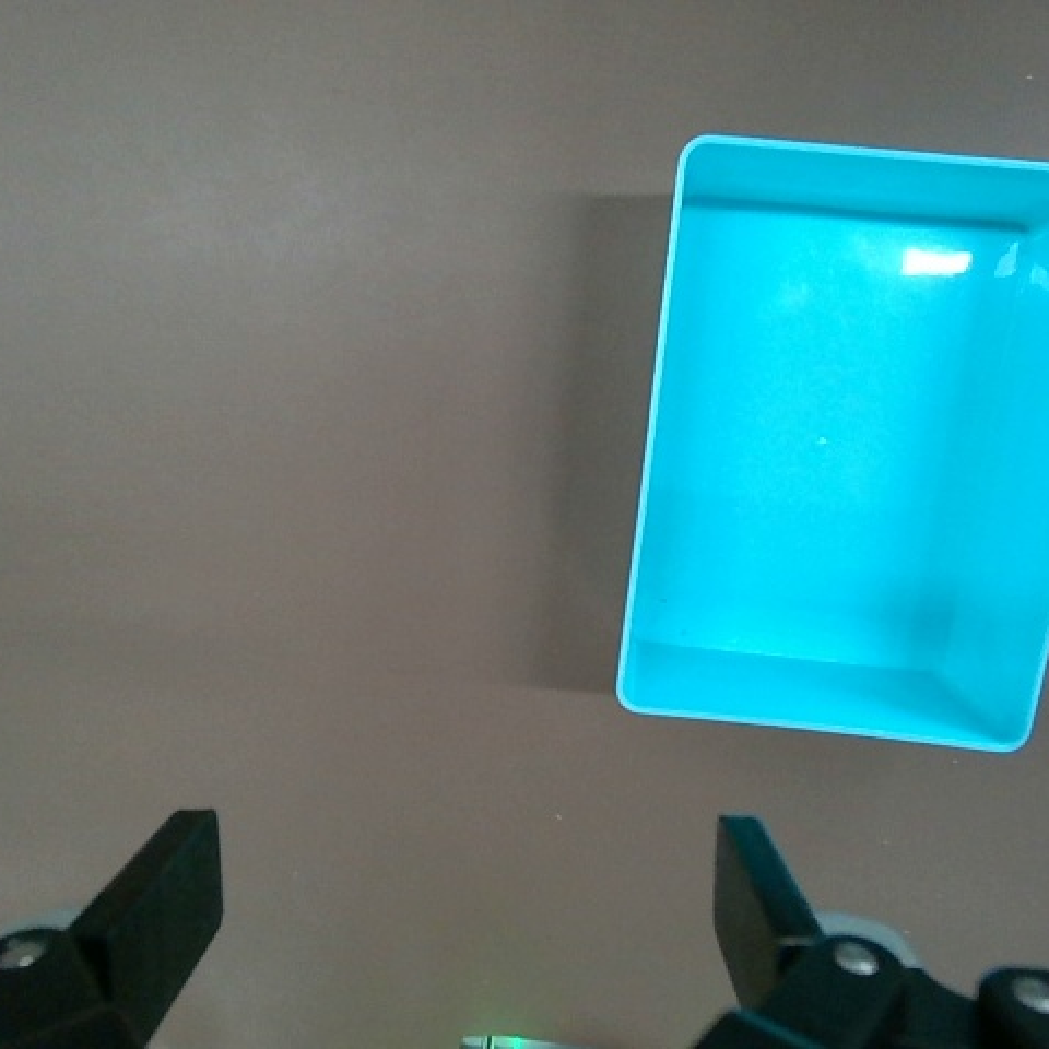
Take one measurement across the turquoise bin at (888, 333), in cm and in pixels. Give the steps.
Physical size: about 32.0 cm
Edge pixels: (849, 734), (917, 154)
Size in the image = sqrt((917 - 849)^2 + (734 - 154)^2) = 584 px
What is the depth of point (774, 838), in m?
0.619
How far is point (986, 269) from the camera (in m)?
0.532
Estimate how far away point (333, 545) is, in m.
0.597
